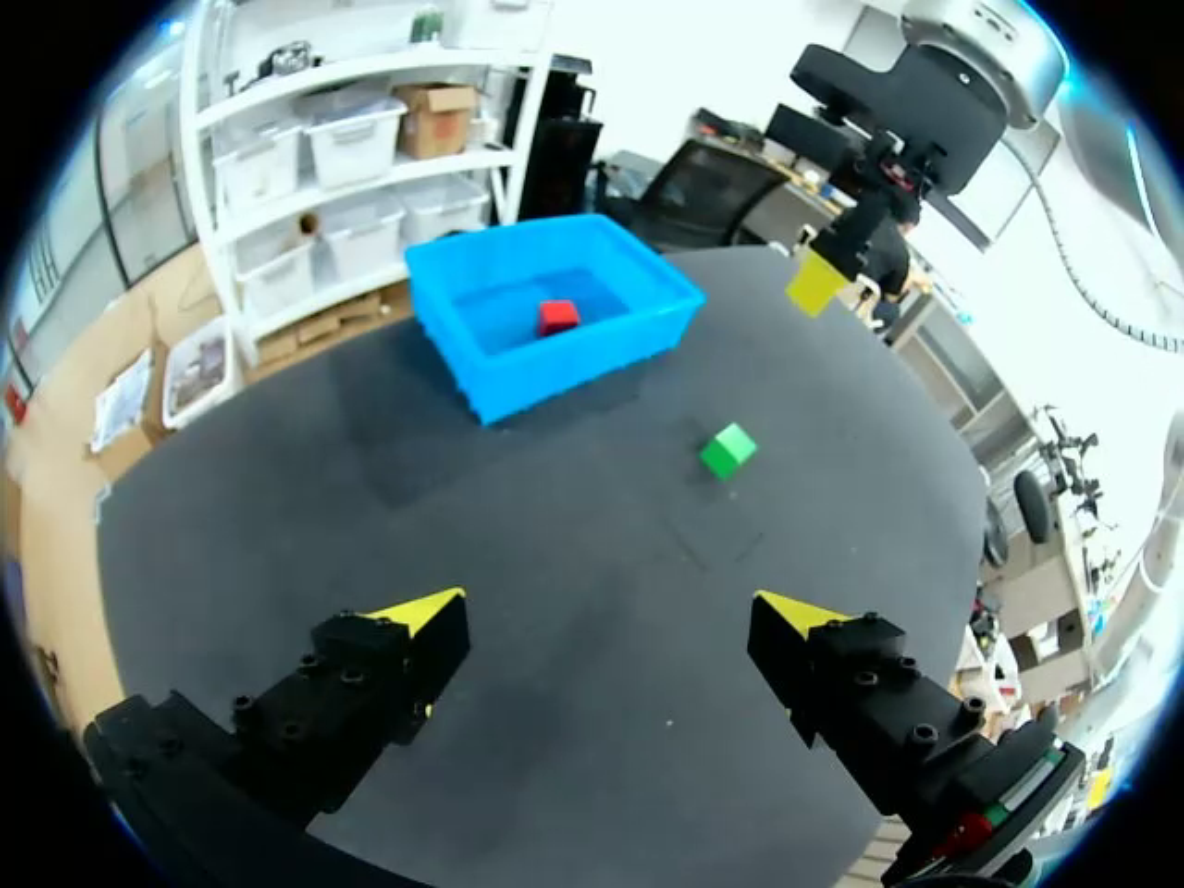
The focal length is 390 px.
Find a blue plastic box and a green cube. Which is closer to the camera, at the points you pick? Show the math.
Blue plastic box: at (483, 282), depth ~ 35.1 cm
Green cube: at (729, 448), depth ~ 30.1 cm
Comparison: 30.1 < 35.1
Closer to the camera: green cube
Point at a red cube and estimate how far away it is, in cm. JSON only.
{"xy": [557, 313], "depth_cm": 32.5}
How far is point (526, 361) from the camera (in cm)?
24.9
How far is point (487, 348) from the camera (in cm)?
32.3
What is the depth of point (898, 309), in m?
1.55
